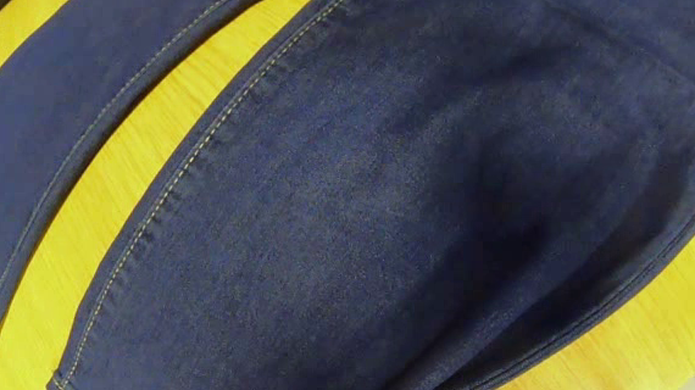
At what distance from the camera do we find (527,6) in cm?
14.9

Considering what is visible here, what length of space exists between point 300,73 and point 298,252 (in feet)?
0.282

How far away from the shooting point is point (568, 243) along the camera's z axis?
0.121 meters

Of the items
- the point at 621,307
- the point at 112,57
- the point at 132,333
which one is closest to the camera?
the point at 621,307

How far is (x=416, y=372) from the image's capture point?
119mm

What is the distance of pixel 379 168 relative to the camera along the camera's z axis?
14.2 cm

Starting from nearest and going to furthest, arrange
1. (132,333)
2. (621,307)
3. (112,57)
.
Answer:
(621,307) < (132,333) < (112,57)

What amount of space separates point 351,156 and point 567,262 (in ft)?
0.294

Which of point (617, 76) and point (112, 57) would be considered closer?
point (617, 76)

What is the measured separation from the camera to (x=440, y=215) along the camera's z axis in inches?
5.29

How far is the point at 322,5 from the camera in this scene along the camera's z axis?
0.555 ft

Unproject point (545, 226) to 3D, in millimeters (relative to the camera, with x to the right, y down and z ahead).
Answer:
(70, 10, 125)

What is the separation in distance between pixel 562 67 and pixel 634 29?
61 millimetres

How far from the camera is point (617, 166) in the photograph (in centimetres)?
12.4

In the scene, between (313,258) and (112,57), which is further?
(112,57)

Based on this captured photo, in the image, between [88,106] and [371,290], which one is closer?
[371,290]

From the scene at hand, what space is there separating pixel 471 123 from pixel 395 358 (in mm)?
102

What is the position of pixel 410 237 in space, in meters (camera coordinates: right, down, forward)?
(0.022, 0.016, 0.134)

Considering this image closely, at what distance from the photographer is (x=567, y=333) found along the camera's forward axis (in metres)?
0.111

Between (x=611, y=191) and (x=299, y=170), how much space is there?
0.390 ft

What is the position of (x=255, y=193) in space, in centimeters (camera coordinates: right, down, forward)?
(-3.6, -0.2, 15.1)

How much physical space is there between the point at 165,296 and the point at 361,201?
0.311 feet

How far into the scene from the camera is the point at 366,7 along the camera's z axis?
0.163 metres
